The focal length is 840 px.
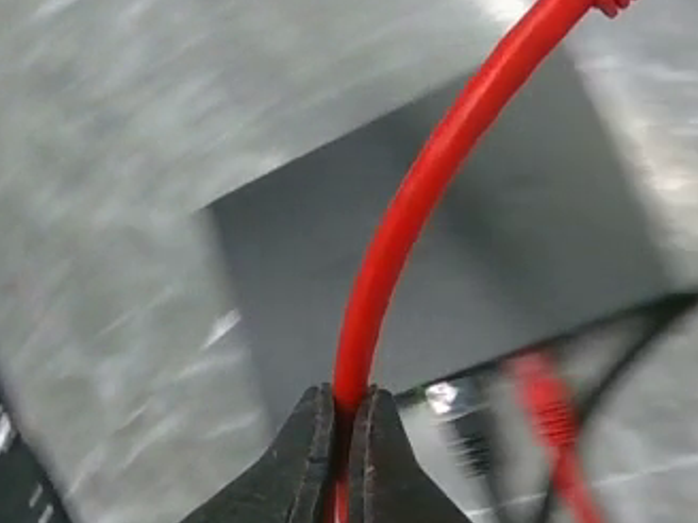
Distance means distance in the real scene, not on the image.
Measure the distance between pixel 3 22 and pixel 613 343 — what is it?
34.3 cm

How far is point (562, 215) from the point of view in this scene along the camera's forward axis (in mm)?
279

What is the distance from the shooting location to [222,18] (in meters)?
0.381

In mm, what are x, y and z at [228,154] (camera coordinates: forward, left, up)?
(370, 52, 46)

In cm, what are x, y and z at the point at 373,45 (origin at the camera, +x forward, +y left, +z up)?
(34.7, -1.0, 8.8)

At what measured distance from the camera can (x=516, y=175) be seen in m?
0.288

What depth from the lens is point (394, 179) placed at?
307 mm

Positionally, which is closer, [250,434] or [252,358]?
[252,358]

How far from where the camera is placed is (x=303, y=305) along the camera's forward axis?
31.6 cm

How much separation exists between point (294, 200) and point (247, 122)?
0.063m

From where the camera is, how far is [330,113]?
13.82 inches

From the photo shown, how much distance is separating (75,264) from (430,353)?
0.192 m

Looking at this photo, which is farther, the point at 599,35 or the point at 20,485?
the point at 20,485

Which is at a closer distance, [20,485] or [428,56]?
[428,56]

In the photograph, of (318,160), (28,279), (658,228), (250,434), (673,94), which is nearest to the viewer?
(658,228)

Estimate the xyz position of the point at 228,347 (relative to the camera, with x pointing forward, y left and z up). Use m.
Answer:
(0.356, 0.051, -0.037)

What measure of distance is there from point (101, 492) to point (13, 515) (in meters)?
0.051

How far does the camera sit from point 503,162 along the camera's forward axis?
290 millimetres

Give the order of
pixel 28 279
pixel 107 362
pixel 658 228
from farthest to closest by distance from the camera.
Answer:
1. pixel 28 279
2. pixel 107 362
3. pixel 658 228

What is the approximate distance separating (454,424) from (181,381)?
127mm

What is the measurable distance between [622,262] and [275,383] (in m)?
0.134

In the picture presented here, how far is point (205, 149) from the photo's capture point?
375 millimetres

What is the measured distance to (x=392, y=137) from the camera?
12.18 inches
